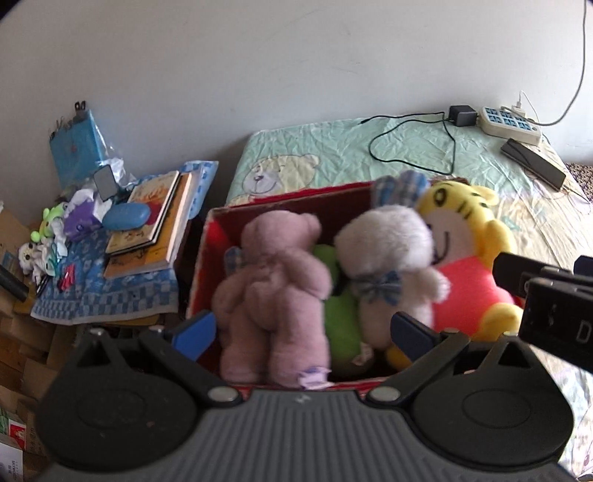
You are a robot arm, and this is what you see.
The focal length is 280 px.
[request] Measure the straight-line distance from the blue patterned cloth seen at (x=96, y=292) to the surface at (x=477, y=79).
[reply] 97.6 centimeters.
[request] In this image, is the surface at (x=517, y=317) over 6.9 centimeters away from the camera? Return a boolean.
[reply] True
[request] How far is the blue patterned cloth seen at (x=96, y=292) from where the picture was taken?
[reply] 43.6 centimeters.
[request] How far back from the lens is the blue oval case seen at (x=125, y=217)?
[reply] 47.1 centimeters.
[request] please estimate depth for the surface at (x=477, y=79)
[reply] 48.1 centimeters.
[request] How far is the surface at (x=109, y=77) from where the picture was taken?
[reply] 46.7 centimeters.
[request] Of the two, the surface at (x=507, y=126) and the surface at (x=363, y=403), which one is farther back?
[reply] The surface at (x=507, y=126).
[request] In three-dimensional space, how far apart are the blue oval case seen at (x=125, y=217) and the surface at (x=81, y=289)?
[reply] 20.3 centimeters.
